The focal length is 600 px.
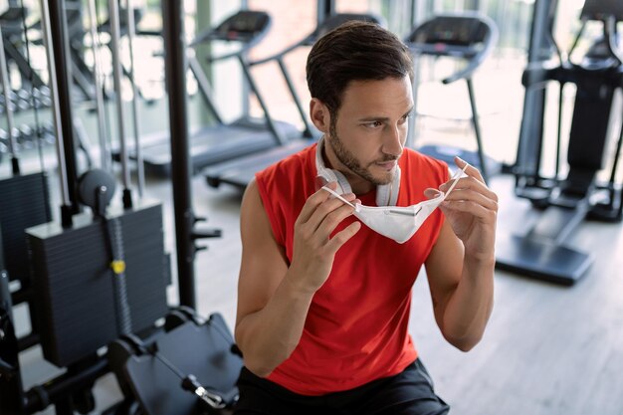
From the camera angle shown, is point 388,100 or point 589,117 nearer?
point 388,100

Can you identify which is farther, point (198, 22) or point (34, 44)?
point (198, 22)

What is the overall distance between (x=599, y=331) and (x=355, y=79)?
6.93 feet

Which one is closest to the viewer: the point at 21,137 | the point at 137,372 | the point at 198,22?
the point at 137,372

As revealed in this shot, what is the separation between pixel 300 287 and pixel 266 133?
4.47m

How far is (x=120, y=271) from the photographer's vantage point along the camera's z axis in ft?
6.64

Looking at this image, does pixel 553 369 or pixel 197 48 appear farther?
pixel 197 48

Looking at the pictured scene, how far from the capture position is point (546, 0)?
4.43m

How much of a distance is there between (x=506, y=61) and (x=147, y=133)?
3455 millimetres

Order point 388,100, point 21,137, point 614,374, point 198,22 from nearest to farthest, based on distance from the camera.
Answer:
point 388,100
point 614,374
point 21,137
point 198,22

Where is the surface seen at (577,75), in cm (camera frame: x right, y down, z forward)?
(159, -79, 359)

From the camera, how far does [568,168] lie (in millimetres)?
3959

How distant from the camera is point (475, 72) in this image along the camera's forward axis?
3809mm

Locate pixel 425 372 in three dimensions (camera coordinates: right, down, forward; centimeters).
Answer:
(29, 42, 154)

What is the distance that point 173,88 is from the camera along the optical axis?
208 centimetres

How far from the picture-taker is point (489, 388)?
2.33m

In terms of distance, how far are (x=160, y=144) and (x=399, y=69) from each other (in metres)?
4.33

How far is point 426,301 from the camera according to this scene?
3.03 meters

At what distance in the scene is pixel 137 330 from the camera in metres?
2.17

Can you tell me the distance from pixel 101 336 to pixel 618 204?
364 cm

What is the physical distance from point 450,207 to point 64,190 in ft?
4.18

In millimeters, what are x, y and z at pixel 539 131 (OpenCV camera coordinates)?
(1444, -478, 3797)

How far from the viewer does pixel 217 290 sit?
10.2ft
